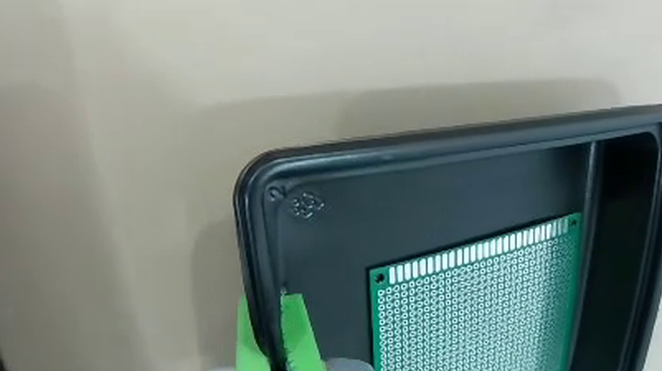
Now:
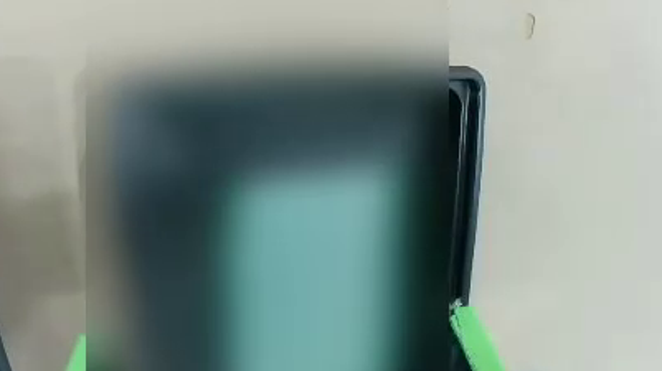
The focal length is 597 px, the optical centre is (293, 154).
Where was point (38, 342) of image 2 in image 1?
[59, 342]
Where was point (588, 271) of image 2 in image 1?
out of view
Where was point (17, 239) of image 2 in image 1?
[23, 211]
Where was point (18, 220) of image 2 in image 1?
[24, 185]
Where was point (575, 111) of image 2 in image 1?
out of view
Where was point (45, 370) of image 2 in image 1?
out of view
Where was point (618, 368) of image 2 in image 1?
out of view
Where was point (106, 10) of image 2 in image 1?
out of view
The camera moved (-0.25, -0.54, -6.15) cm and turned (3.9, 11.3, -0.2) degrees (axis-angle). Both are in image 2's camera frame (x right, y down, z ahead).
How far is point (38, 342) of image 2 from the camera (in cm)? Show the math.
Same point in image 1: (59, 342)
Lens distortion: too large to triangulate
Depth ≈ 19.7 cm
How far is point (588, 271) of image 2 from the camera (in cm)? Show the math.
Same point in image 1: out of view, so can't triangulate
Depth ≈ 32.5 cm
